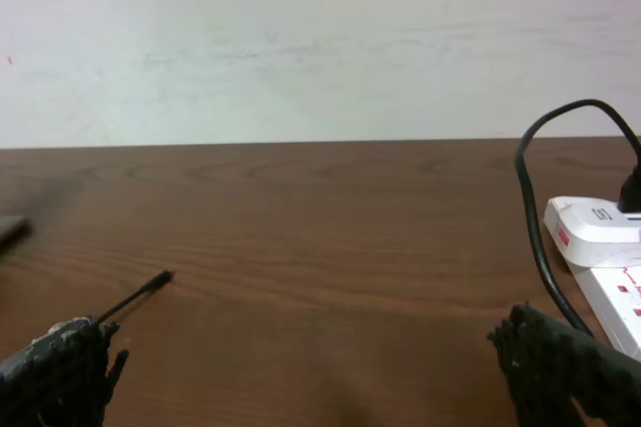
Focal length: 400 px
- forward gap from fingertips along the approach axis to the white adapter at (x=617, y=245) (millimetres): 181
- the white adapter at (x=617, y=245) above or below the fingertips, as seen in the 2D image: above
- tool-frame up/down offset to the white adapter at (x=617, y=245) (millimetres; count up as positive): -76
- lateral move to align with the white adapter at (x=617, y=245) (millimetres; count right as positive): +237
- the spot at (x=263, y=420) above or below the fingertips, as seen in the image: below
